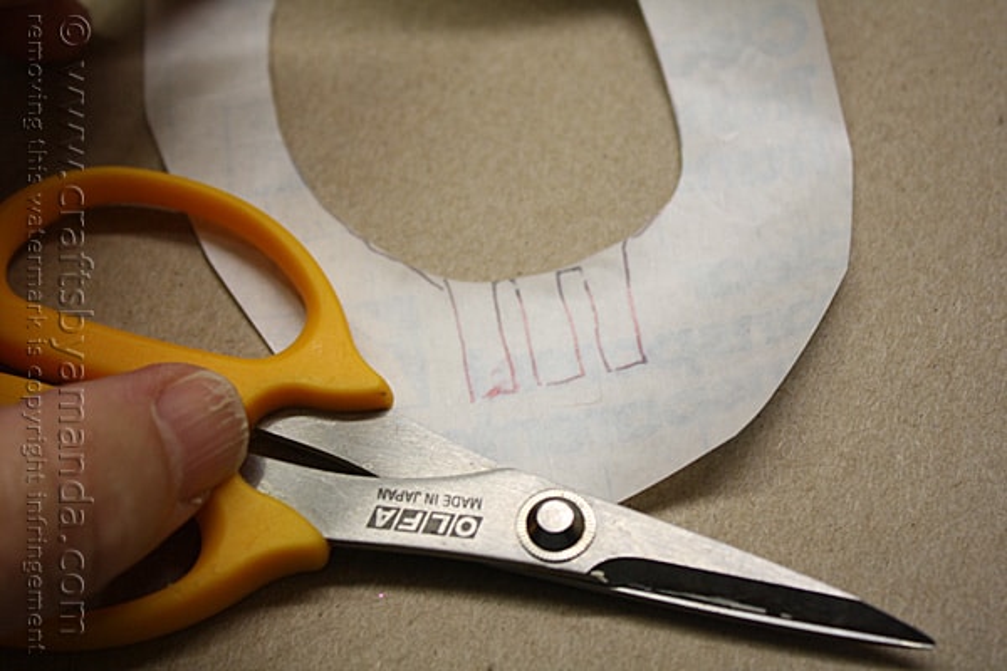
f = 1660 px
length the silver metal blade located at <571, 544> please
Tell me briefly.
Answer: It's 7.5 cm long.
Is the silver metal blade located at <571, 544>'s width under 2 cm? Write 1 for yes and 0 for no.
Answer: 1
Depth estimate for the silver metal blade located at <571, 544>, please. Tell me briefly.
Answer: Estimated at 17.7 cm.
